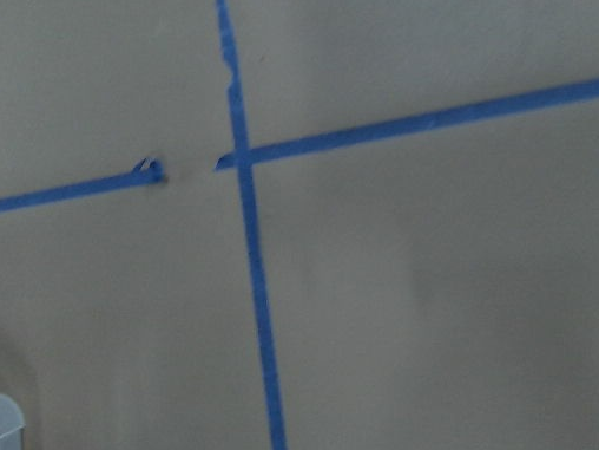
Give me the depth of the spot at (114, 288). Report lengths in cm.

It's roughly 36.3 centimetres from the lens.

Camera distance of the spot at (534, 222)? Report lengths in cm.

It's roughly 28.4 centimetres from the lens.

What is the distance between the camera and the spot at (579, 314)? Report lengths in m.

It's about 0.275 metres away.

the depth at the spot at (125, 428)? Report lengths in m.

I'd estimate 0.357 metres.

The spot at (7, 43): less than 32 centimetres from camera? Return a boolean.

false

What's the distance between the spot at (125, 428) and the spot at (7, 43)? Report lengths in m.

Close to 0.280 metres.

